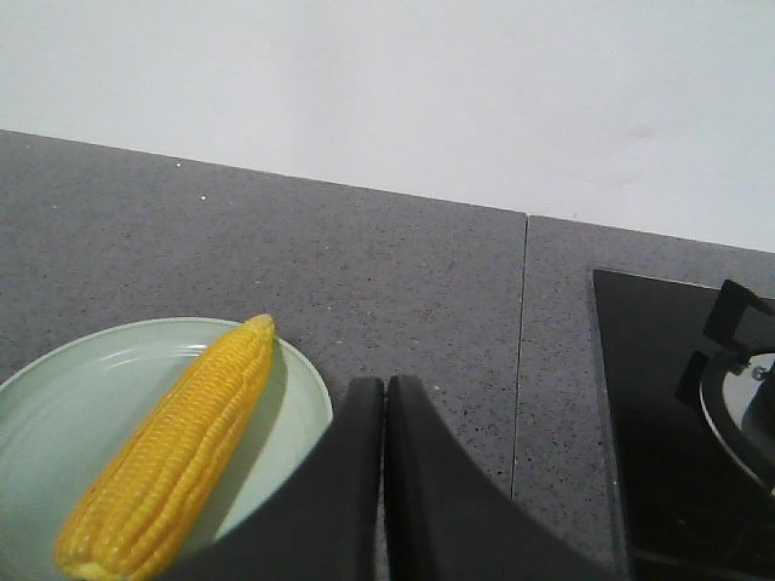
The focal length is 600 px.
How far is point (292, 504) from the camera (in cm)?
7.3
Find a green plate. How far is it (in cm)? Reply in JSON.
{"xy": [76, 402], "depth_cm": 36.5}
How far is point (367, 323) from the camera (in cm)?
46.2
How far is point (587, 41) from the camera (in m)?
0.551
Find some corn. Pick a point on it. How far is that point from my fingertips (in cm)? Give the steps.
Where the fingertips would meet: pixel (387, 422), depth ≈ 12.0 cm
Corn: pixel (127, 527), depth ≈ 25.8 cm
Ahead = object depth - fingertip depth = 25.8 - 12.0 = 13.8 cm
Right of the fingertips ≈ -11.0 cm
Down from the fingertips ≈ 7.8 cm
Straight-line distance = √(ahead² + right² + down²) = √(13.8² + (-11.0)² + 7.8²) = 19.3 cm
